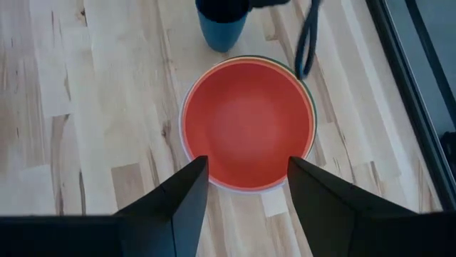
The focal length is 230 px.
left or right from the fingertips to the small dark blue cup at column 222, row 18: Left
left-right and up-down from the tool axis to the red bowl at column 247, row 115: Right: 2 cm, down: 4 cm
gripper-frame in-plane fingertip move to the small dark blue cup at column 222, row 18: Left: 2 cm, up: 9 cm
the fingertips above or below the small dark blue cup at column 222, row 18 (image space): Below
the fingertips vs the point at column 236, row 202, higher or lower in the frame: Higher
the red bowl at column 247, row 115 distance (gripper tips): 20 cm
